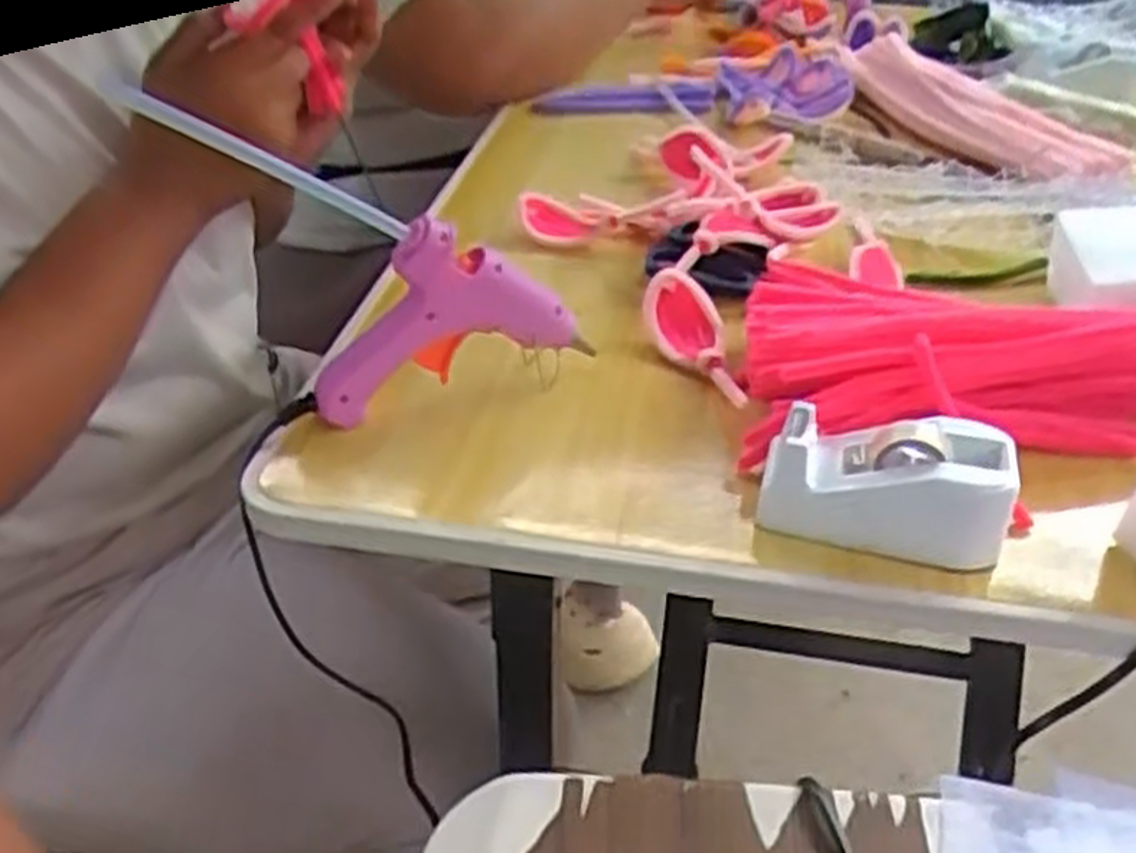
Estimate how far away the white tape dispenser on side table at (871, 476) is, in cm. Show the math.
Opposite edges: (767, 453), (1014, 505)
Physical span ≈ 10.9 cm
Span in the image = √((1014 − 767)² + (505 − 453)²) = 252 px
Focal length ≈ 1090 px
Distance from the camera = focal length × physical span / span in the image = 1090 × 10.9 / 252 = 47.1 cm
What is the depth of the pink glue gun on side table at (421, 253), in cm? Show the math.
Opposite edges: (111, 96), (558, 296)
Physical span ≈ 23.6 cm
Span in the image = √((558 − 111)² + (296 − 96)²) = 490 px
Distance from the camera = focal length × physical span / span in the image = 1090 × 23.6 / 490 = 52.5 cm
